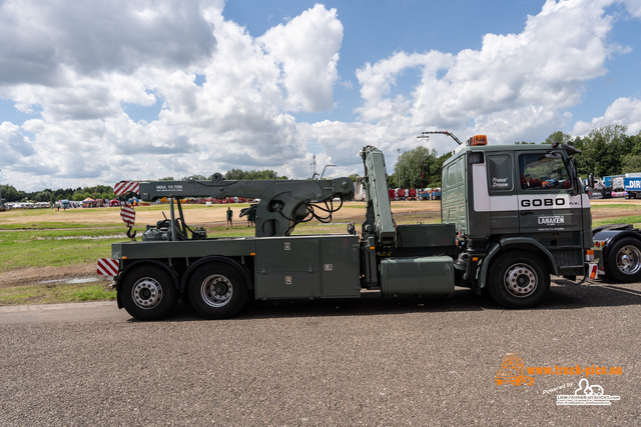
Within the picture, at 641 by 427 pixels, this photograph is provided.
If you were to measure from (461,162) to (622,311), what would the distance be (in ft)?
11.6

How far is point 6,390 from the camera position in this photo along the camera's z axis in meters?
4.44

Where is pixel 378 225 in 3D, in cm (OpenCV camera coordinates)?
(105, 22, 745)

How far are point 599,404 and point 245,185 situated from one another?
246 inches

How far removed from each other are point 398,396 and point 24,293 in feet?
33.2

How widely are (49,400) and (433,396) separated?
3.86 metres

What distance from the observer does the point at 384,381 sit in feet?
14.1

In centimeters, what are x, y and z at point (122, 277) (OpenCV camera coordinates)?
(-348, 113, 716)

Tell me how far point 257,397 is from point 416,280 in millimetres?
3795

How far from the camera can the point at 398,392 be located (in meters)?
4.04

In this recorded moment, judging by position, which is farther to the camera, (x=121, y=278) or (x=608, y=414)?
(x=121, y=278)

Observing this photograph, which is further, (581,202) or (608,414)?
(581,202)

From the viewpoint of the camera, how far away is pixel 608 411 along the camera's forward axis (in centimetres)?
361

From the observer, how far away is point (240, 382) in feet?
14.5

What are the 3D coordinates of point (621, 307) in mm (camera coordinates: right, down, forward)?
(5026, 1572, 6793)

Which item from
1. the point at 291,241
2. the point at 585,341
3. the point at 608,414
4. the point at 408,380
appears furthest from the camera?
the point at 291,241

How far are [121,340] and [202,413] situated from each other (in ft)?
9.57

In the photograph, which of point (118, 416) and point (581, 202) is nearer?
point (118, 416)

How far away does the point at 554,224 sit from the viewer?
7219mm

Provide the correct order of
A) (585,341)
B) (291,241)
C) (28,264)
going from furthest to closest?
(28,264), (291,241), (585,341)

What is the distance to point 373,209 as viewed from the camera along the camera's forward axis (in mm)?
7738

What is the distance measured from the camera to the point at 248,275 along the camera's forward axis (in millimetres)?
7113

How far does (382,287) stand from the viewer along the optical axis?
710cm
